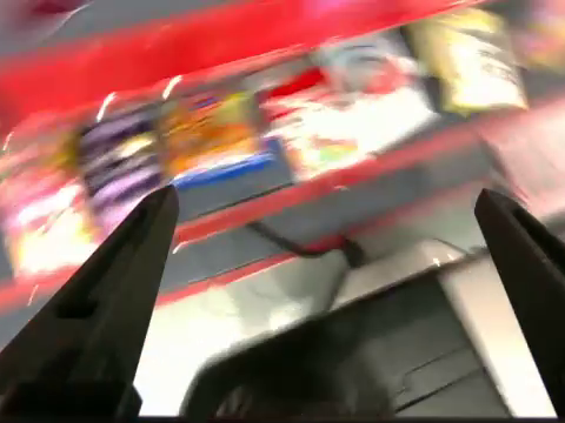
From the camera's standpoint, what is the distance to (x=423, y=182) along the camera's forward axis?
40.81 inches

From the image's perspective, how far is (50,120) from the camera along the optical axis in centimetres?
24.8

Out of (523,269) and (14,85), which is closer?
(523,269)

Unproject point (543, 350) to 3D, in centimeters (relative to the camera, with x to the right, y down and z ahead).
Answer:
(6.3, 3.4, 8.9)

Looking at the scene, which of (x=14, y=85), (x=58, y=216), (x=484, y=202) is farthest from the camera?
(x=58, y=216)

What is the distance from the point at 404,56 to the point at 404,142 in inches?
5.73

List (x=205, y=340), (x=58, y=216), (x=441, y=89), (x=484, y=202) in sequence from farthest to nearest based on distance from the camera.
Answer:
(x=205, y=340) → (x=441, y=89) → (x=58, y=216) → (x=484, y=202)

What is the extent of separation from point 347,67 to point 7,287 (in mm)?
655

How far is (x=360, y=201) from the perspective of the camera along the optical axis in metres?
1.017

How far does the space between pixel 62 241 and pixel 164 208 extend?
581 mm

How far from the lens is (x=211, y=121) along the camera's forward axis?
0.624 metres

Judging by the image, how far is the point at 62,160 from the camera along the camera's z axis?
0.614 m

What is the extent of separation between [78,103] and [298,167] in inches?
16.66

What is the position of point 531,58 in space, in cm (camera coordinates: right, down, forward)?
(46.3, -28.6, 69.2)

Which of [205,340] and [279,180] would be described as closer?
[279,180]

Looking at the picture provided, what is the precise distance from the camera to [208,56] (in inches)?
9.70

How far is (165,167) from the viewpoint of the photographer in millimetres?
623

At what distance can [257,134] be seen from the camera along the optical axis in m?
0.626

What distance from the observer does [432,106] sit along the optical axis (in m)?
0.683

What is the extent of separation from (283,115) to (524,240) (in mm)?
565

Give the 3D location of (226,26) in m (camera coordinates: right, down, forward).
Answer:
(-0.034, -0.113, 0.237)

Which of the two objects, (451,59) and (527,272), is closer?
(527,272)

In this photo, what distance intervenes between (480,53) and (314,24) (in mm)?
573
